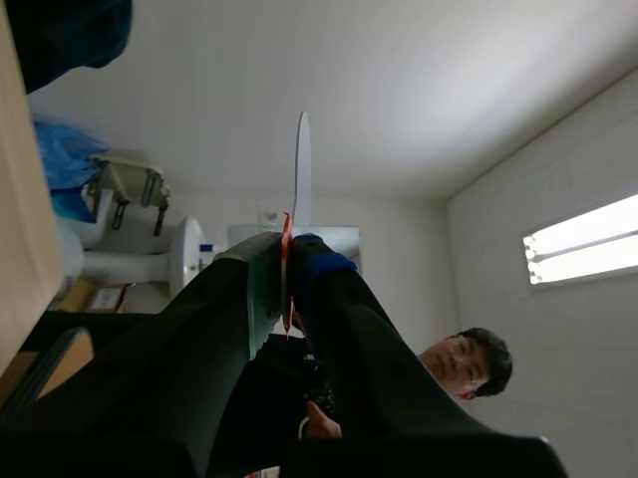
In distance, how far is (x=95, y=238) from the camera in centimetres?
223.5

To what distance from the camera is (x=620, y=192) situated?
1.48 metres

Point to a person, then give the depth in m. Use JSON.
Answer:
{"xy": [469, 363], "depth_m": 0.914}

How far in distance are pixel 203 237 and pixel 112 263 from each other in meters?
0.54

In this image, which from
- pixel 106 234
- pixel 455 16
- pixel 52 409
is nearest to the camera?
pixel 52 409

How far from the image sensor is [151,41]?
1.26 m

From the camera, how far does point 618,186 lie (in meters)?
1.49

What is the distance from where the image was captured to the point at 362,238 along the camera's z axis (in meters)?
2.62

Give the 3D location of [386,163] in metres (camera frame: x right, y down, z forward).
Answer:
(0.335, -0.403, 2.144)

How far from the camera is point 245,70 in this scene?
55.44 inches

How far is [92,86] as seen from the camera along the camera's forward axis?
145.1 cm

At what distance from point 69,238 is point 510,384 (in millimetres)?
2466

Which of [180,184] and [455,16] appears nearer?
[455,16]

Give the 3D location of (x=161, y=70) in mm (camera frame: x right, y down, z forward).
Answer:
(-588, -602, 1390)

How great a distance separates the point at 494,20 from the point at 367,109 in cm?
58.3

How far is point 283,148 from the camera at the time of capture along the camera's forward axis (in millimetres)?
1966

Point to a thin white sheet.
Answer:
[301, 168]

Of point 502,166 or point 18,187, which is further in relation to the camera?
point 502,166

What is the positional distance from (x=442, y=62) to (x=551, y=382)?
5.010 ft
